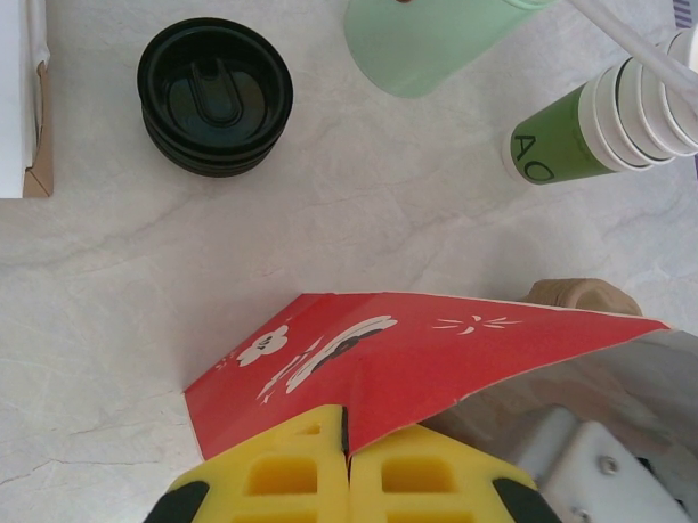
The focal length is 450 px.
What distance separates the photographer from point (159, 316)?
0.964 feet

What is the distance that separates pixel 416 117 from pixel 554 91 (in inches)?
7.49

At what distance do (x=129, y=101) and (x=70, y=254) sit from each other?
108 millimetres

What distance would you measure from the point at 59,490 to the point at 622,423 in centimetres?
29.8

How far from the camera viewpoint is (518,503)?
2.25 inches

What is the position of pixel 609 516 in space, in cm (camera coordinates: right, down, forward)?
(7.5, 7.3, 12.7)

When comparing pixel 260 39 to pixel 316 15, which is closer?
pixel 260 39

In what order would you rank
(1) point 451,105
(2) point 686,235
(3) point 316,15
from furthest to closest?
1. (2) point 686,235
2. (1) point 451,105
3. (3) point 316,15

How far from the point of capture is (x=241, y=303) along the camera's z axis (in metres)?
0.318

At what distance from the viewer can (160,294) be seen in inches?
11.63

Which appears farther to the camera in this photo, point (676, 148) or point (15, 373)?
point (676, 148)

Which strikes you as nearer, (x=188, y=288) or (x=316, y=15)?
(x=188, y=288)

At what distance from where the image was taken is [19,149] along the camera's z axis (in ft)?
0.701

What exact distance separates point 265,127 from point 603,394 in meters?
0.234

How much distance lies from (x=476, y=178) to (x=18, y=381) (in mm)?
385

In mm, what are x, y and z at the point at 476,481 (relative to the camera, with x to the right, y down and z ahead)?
(18, 31, 62)

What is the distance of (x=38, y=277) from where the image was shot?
0.874 feet

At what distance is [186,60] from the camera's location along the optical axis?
0.906 ft

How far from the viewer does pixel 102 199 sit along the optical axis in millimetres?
285

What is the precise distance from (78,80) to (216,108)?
0.305ft

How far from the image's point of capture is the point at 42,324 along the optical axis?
0.266m

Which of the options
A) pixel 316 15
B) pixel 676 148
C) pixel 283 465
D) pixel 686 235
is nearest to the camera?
pixel 283 465

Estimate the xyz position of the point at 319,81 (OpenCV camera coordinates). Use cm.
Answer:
(-2.3, -14.6, 36.1)
